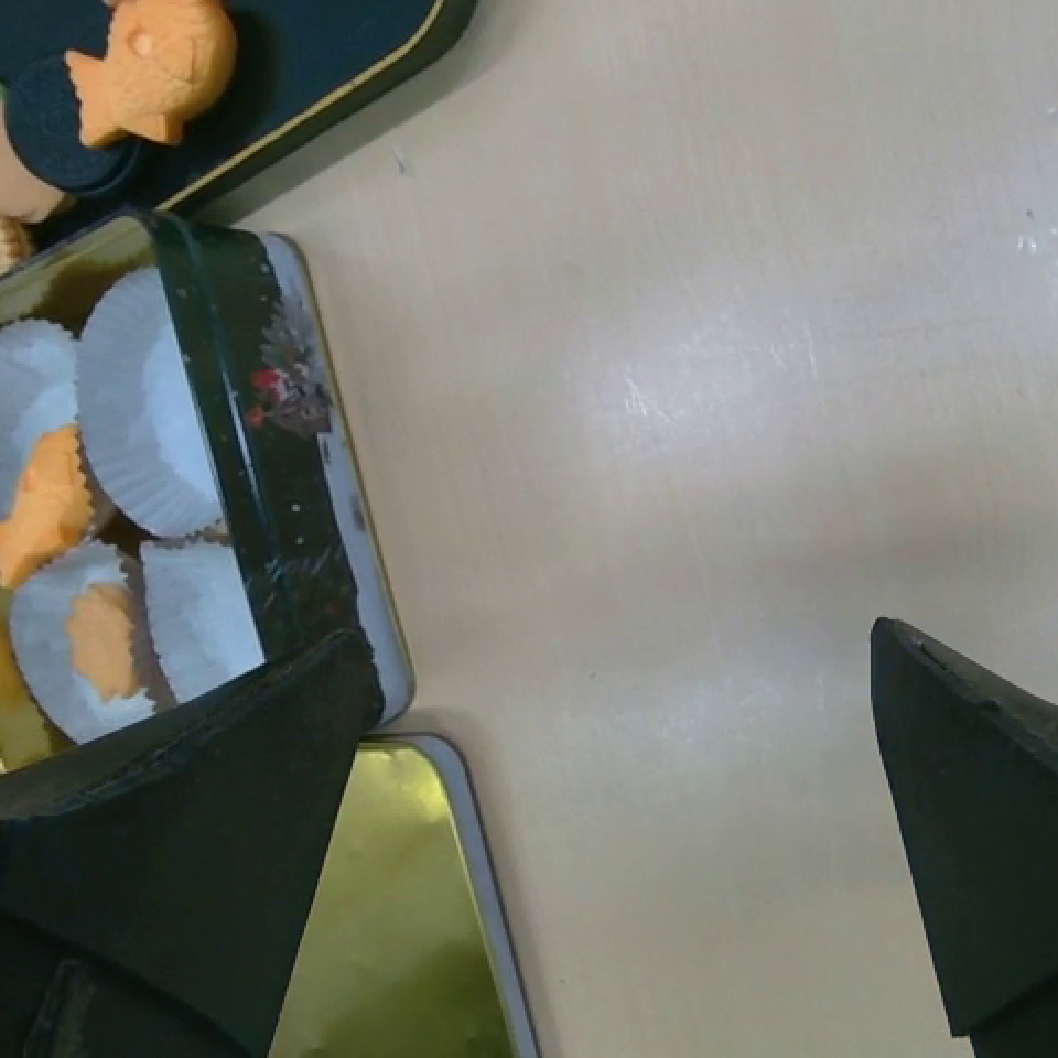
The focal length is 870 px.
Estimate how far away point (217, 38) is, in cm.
26.8
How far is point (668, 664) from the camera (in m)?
0.258
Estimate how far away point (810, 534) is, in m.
0.235
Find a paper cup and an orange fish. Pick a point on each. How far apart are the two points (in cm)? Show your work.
Paper cup: pixel (144, 439), depth ~ 31.3 cm
Orange fish: pixel (164, 76), depth ~ 26.9 cm
Gap across the image ~ 11.3 cm
Depth gap = 31.3 - 26.9 = 4.4 cm
Total distance = sqrt(gap across the image**2 + depth gap**2) = sqrt(11.3**2 + 4.4**2) = 12.1 cm
